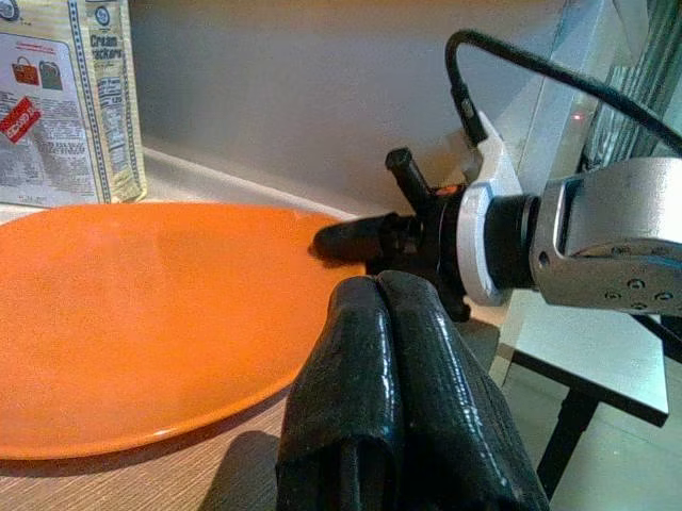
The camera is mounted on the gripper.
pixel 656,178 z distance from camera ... 0.167 meters.
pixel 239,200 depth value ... 0.418 meters.
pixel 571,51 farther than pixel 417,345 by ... 0.177 meters.
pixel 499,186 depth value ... 0.221 meters.
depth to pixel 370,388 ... 0.061 meters.
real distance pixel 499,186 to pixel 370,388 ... 0.185 meters.
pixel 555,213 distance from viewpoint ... 0.187 meters.
